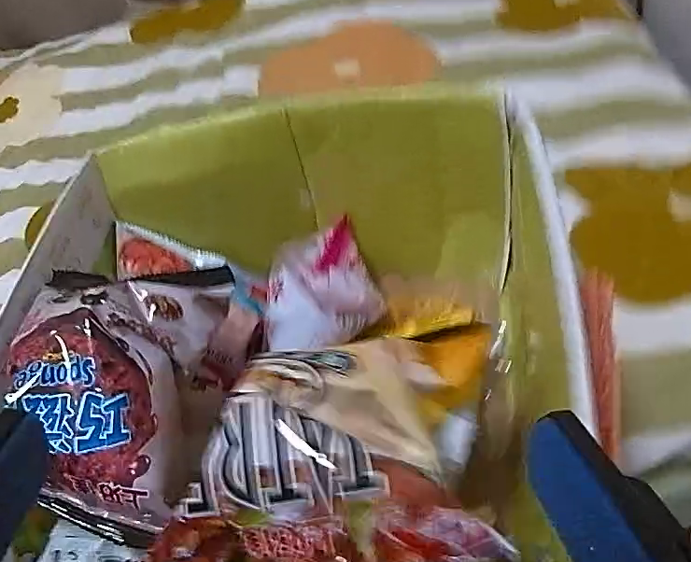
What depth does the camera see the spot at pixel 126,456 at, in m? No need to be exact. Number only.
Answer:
0.19
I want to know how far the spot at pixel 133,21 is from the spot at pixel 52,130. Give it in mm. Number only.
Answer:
351
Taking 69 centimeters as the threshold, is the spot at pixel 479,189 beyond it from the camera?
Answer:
No
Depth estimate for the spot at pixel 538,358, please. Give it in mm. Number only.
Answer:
230
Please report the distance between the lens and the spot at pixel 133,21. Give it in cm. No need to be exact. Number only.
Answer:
112
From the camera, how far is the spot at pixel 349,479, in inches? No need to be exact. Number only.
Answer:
6
